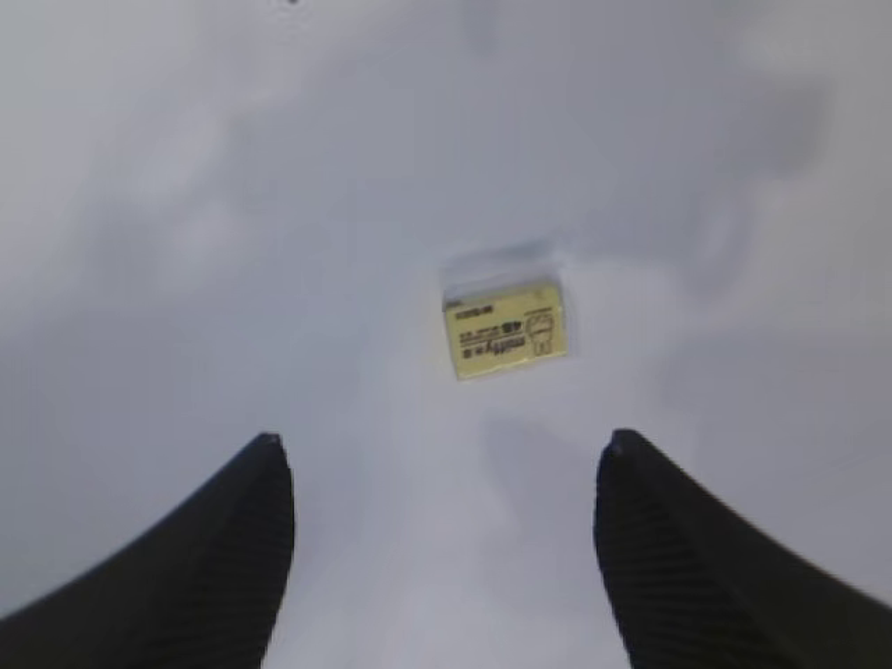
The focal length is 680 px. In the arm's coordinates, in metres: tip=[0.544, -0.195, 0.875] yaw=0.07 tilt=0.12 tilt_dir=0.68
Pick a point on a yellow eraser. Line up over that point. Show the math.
Yellow eraser: pixel (505, 329)
Where the gripper would land: (409, 300)
Gap right in the image: about 0.026 m
Gap up in the image: about -0.006 m
Image right, in the arm's axes = (cos(yaw), sin(yaw)) = (cos(0.07), sin(0.07)) = (0.998, 0.070)
Image up, in the arm's axes = (-sin(yaw), cos(yaw)) = (-0.070, 0.998)
Move = gap right * image right + gap up * image up = 0.026 * (0.998, 0.070) + (-0.006) * (-0.070, 0.998) = (0.026, -0.004) m
Goal = tip + move = (0.544, -0.195) + (0.026, -0.004) = (0.570, -0.199) m
Distance to move = sqrt(0.026^2 + (-0.004)^2) = 0.026 m
Already lined up (within 0.02 m)? 0.026 >= 0.02, so no
